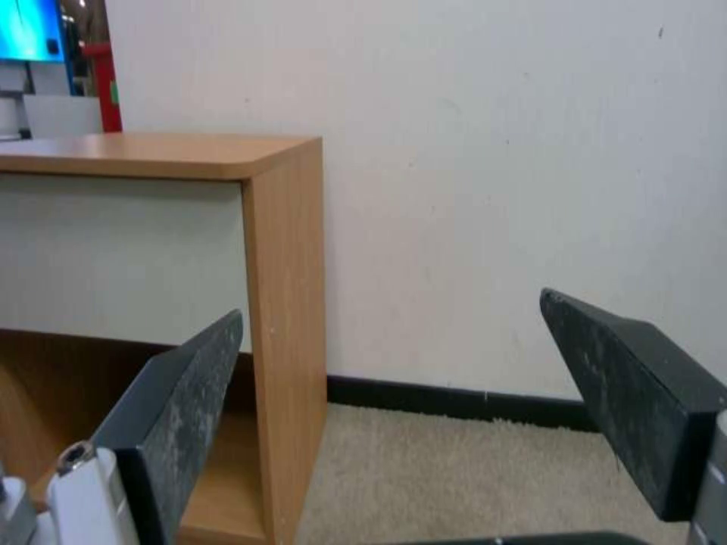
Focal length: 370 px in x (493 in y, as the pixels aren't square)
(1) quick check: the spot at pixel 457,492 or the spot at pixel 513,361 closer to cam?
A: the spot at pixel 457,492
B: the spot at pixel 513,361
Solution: A: the spot at pixel 457,492
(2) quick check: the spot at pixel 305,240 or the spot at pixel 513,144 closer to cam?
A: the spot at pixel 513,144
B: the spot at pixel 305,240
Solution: B: the spot at pixel 305,240
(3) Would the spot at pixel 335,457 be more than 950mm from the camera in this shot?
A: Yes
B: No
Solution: B: No
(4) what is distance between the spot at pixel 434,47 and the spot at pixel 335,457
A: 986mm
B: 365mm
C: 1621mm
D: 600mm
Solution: D: 600mm
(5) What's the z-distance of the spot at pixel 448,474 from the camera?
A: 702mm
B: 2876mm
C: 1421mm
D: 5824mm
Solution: A: 702mm
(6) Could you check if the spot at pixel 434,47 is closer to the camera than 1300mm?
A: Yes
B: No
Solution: A: Yes
